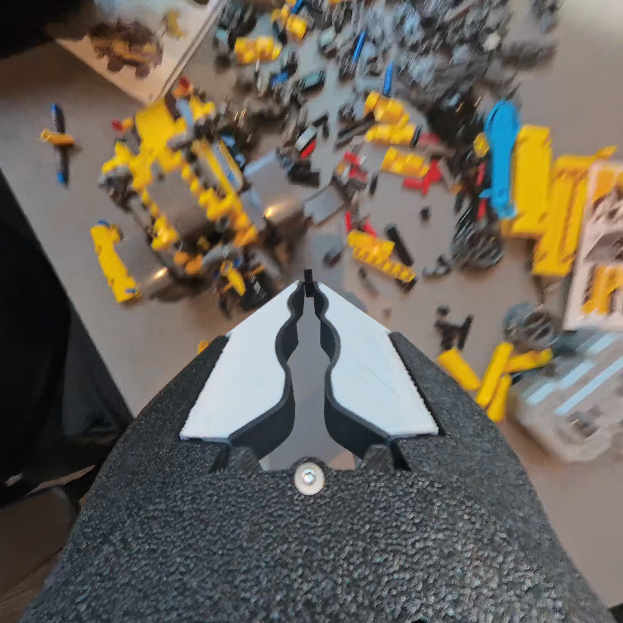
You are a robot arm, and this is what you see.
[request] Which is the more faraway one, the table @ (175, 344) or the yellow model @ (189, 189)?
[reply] The table
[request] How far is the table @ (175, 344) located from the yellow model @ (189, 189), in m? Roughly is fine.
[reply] About 0.15 m
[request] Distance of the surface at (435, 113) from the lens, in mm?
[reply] About 206 mm
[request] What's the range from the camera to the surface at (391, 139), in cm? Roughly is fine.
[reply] About 22 cm
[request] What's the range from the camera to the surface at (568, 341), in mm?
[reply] About 212 mm
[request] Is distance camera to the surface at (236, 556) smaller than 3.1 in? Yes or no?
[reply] Yes
